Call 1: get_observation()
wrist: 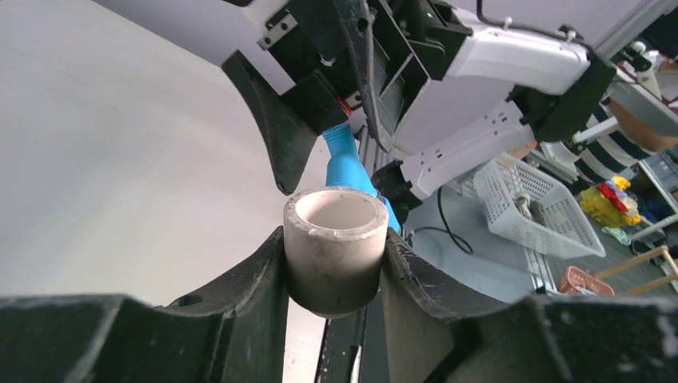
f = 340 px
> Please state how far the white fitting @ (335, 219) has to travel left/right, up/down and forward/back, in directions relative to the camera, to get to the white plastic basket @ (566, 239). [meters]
right 0.566; down 0.108; forward 0.733
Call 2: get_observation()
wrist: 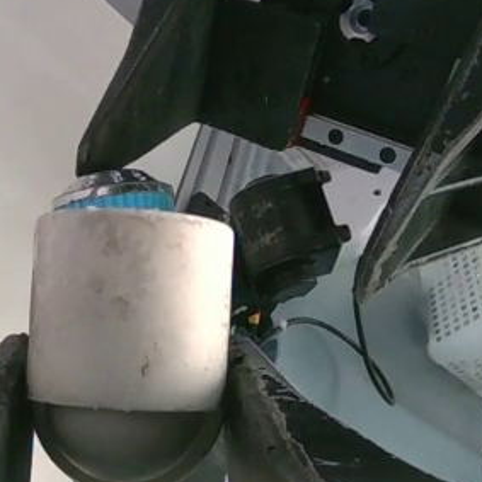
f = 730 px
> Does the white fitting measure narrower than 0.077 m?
Yes.
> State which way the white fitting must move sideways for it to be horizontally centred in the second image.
right
